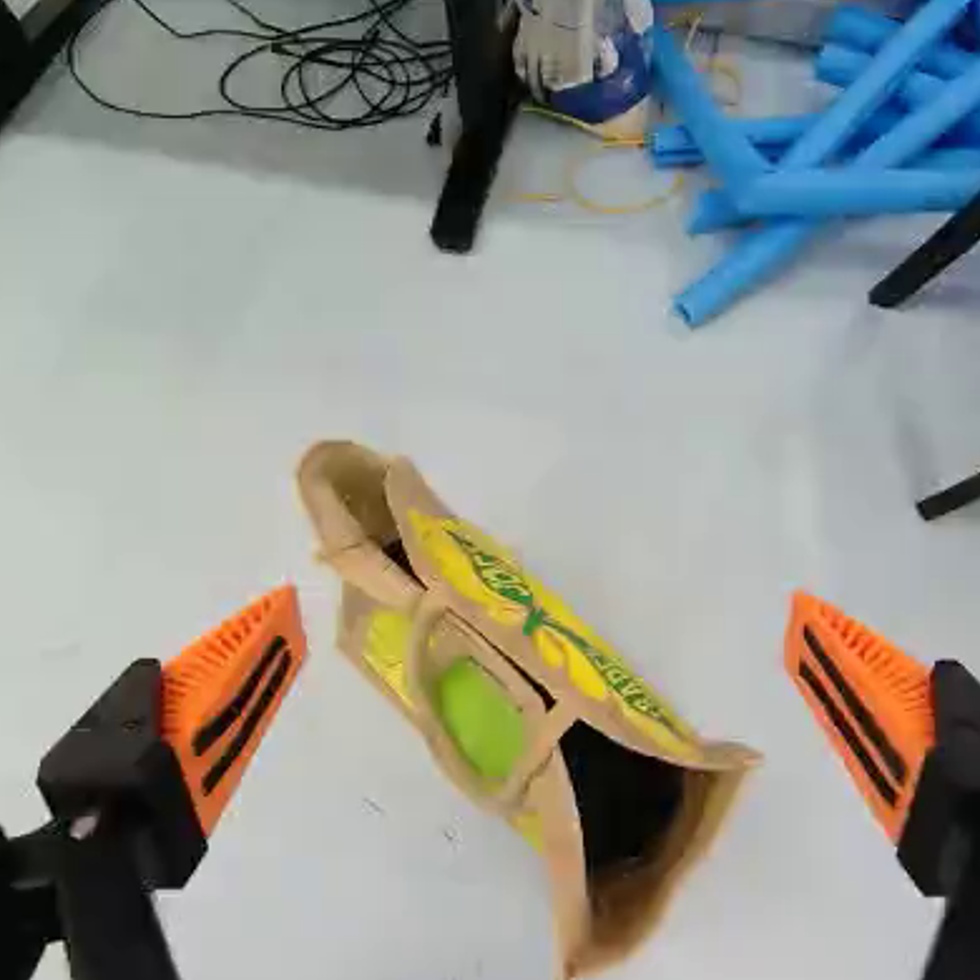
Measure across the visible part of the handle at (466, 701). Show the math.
Real size ~ 15.7 cm
Edges: (407, 646), (537, 768)
Size in pixels = sqrt((537 - 407)**2 + (768 - 646)**2) = 178 px
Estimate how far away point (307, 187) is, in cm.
101.9
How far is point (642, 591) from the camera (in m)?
0.81
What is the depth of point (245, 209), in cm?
100.2
